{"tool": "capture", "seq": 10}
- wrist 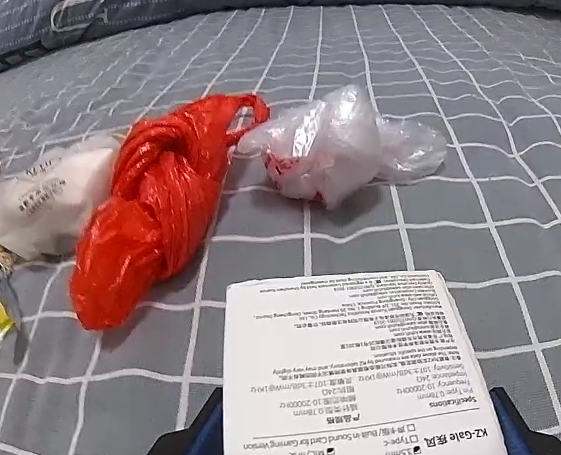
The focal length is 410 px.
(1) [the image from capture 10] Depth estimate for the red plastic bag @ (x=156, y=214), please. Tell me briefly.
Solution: I'd say 6.8 inches.
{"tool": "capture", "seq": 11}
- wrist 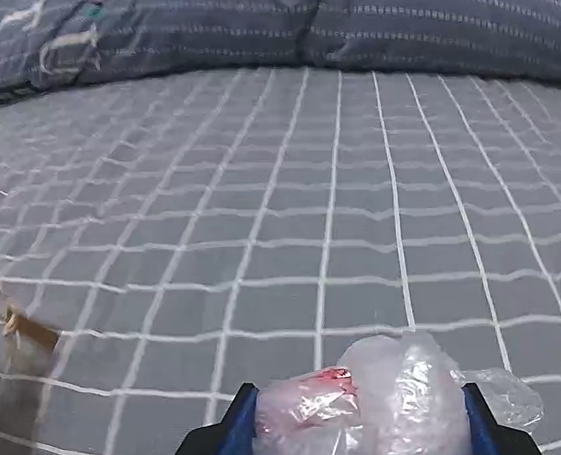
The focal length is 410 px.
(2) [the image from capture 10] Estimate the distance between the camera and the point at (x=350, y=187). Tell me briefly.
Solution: The depth is 7.7 inches.
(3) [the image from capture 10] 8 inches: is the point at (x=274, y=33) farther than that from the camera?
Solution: yes
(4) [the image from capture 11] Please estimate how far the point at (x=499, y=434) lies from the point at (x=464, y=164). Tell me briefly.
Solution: About 12.2 inches.
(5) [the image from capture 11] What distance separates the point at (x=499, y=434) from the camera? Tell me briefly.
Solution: Estimated at 2.9 inches.
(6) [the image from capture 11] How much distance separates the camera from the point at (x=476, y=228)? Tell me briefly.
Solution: Approximately 10.3 inches.
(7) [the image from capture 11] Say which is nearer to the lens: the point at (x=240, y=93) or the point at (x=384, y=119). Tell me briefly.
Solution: The point at (x=384, y=119) is closest.
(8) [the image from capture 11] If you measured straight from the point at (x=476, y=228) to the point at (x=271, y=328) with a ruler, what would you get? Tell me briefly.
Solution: Approximately 6.4 inches.
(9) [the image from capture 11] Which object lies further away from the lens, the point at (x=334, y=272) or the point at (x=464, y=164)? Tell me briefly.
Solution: The point at (x=464, y=164) lies farther out.
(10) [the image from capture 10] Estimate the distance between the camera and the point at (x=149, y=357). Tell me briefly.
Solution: About 6.1 inches from the camera.
